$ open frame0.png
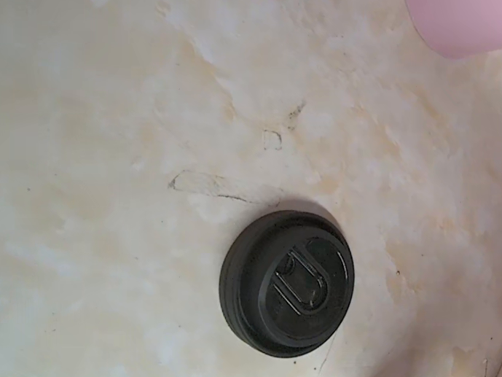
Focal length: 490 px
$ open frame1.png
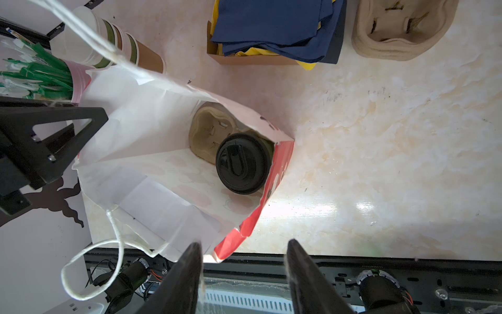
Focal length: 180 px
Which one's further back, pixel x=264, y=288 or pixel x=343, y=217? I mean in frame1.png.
pixel x=264, y=288
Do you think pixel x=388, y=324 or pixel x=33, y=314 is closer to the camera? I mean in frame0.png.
pixel x=33, y=314
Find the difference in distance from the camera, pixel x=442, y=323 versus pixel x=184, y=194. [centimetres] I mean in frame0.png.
8.0
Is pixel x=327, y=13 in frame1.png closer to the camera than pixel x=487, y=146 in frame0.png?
Yes.
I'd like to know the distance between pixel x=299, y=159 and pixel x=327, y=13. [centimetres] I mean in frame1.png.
23.3
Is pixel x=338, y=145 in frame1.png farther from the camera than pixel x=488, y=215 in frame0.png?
No.
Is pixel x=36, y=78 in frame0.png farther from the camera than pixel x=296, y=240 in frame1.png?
Yes.
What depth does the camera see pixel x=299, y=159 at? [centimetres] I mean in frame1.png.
36.5
